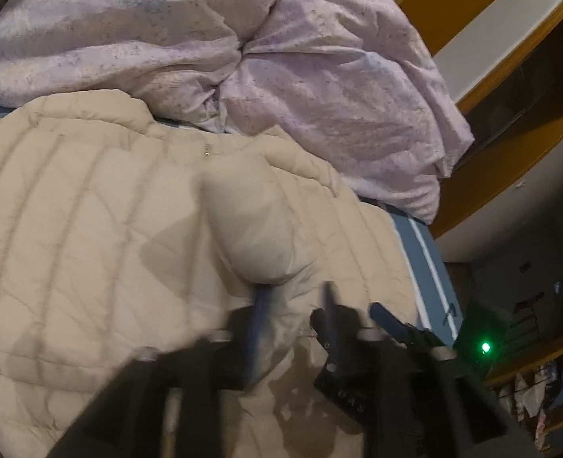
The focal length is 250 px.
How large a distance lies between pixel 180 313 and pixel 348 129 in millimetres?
323

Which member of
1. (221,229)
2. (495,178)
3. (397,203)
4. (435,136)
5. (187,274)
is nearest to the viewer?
(221,229)

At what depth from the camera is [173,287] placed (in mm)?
158

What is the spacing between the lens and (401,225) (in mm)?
491

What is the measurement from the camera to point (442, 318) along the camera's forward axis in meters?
0.398

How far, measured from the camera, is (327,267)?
24.0cm

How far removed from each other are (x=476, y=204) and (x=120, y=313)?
174.7 cm

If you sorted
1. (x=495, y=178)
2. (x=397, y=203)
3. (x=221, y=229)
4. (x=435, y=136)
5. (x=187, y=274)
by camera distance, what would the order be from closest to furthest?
(x=221, y=229)
(x=187, y=274)
(x=435, y=136)
(x=397, y=203)
(x=495, y=178)

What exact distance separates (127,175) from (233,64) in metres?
0.215

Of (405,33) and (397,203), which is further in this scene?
(397,203)

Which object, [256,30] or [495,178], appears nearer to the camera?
[256,30]

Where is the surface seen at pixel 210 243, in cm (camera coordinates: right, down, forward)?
(-5.8, 1.2, 19.3)

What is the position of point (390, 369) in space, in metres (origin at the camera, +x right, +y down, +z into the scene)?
(0.032, 0.042, 0.058)

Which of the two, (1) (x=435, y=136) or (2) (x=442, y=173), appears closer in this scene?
(1) (x=435, y=136)

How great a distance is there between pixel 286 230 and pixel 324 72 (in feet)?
0.854

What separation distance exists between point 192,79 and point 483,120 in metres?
1.636

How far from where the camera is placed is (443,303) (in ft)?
1.416

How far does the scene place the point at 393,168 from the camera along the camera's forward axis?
0.393m

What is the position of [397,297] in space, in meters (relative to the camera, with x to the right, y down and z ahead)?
(0.138, 0.082, 0.261)

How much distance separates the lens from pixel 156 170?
20.2cm

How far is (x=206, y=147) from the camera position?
25.2 cm

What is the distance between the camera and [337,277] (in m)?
0.240

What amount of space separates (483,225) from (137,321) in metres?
2.157
